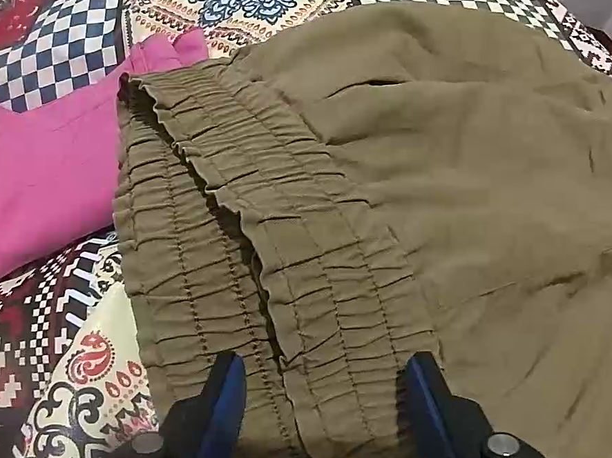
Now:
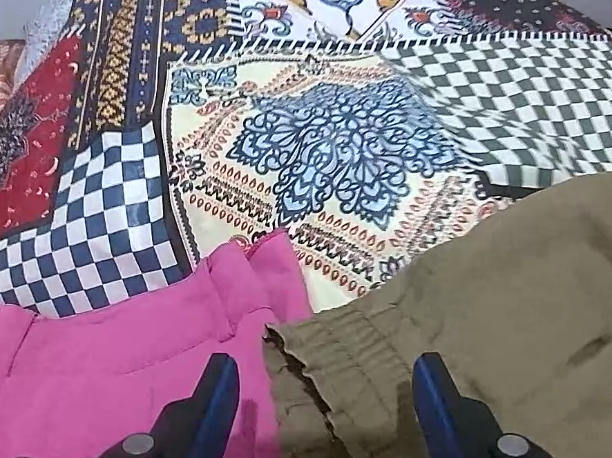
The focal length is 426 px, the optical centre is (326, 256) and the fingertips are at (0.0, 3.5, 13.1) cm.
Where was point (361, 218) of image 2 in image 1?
[257, 19]
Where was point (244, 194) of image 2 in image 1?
[177, 15]
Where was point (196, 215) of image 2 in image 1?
[138, 29]
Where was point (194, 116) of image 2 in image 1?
out of view
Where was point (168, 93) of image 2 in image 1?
out of view
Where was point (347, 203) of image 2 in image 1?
[249, 12]
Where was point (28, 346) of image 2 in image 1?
out of view
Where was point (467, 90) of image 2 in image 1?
out of view
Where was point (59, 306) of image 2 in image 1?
[15, 105]
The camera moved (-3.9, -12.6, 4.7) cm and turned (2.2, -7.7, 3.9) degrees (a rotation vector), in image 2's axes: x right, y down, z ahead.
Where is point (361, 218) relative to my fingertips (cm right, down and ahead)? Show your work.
In image 1: (257, 19)
Lens distortion: too large to triangulate
Depth ≈ 21.0 cm
Right of the camera = (x − centre x) × depth ÷ focal length = (361 − 326) × 21.0 ÷ 426 = 1.7 cm
Down from the camera = (y − centre y) × depth ÷ focal length = (218 − 256) × 21.0 ÷ 426 = -1.9 cm
From the fingertips = (right, down, depth) − fingertips = (1.7, -1.9, 21.0) − (0.0, 3.5, 13.1) = (1.7, -5.4, 7.9) cm
Between the fingers? no
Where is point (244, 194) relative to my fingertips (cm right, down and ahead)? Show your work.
In image 1: (177, 15)
Lens distortion: too large to triangulate
Depth ≈ 23.7 cm
Right of the camera ≈ -4.7 cm
Down from the camera ≈ -3.6 cm
From the fingertips = (right, down, depth) − fingertips = (-4.7, -3.6, 23.7) − (0.0, 3.5, 13.1) = (-4.7, -7.1, 10.6) cm
Between the fingers? no
